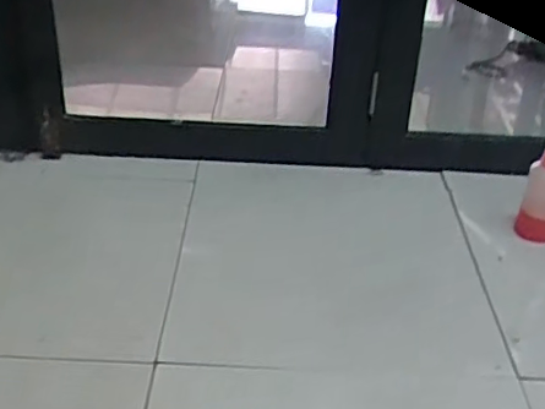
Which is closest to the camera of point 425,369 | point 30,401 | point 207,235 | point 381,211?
point 30,401

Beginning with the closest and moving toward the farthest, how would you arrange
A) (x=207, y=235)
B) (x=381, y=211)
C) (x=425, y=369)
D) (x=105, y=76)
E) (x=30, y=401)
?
1. (x=30, y=401)
2. (x=425, y=369)
3. (x=207, y=235)
4. (x=381, y=211)
5. (x=105, y=76)

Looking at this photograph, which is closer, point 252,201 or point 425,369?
point 425,369

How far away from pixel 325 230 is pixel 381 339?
1.487ft

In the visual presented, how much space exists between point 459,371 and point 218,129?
0.75 metres

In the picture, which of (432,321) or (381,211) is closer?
(432,321)

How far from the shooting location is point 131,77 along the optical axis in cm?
234.8

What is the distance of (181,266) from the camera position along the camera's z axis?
1520 mm

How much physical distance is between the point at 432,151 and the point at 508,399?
0.65 m

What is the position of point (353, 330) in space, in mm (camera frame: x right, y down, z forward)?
(149, 232, 1314)

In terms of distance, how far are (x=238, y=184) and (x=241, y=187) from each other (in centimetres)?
1.2

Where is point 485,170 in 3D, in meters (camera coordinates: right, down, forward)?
(0.495, -0.078, 1.653)

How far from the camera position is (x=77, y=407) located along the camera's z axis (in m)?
1.08

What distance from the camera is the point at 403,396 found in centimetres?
119.0

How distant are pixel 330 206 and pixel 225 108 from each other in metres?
0.51

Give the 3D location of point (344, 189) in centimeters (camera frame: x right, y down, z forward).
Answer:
(17.3, -3.7, 170.6)

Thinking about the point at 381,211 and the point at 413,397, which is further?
the point at 381,211

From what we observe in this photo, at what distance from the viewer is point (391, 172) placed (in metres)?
1.76

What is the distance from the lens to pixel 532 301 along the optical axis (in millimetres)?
1301

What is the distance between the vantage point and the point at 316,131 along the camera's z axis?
1.68 meters

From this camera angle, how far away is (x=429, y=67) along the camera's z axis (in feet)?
7.37

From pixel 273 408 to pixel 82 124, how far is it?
2.631 feet

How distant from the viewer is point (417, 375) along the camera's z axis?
1.21 meters
